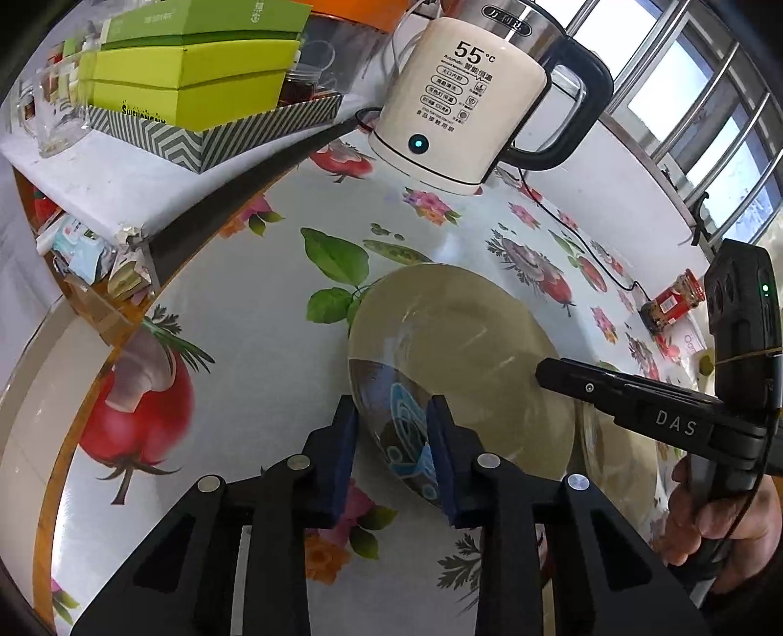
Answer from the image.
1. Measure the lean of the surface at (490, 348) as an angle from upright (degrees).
81°
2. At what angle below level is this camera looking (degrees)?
49°
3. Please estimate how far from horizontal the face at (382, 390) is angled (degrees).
13°
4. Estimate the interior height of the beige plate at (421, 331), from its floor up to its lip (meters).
0.012 metres
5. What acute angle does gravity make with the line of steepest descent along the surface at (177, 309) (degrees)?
90°
